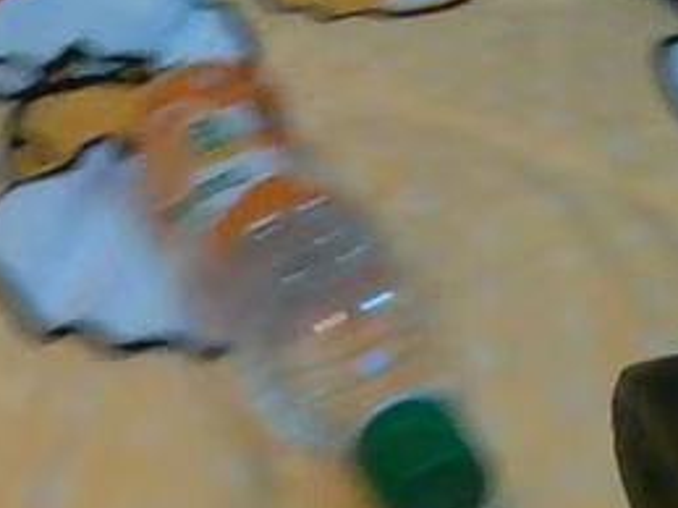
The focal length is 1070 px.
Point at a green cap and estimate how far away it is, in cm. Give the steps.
Pixel: (417, 462)
Endpoints: (377, 495), (464, 441)
Span in the image = √((464 - 377)² + (495 - 441)²) = 102 px
Physical span ≈ 2.3 cm
Distance = focal length · physical span / span in the image = 1070 · 2.3 / 102 = 24.1 cm
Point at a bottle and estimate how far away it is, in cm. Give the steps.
Pixel: (284, 265)
Endpoints: (234, 349), (386, 252)
Span in the image = √((386 - 234)² + (349 - 252)²) = 180 px
Physical span ≈ 4.9 cm
Distance = focal length · physical span / span in the image = 1070 · 4.9 / 180 = 29.1 cm
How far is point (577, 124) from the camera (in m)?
0.390
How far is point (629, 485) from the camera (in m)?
0.102
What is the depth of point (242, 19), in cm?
45.8
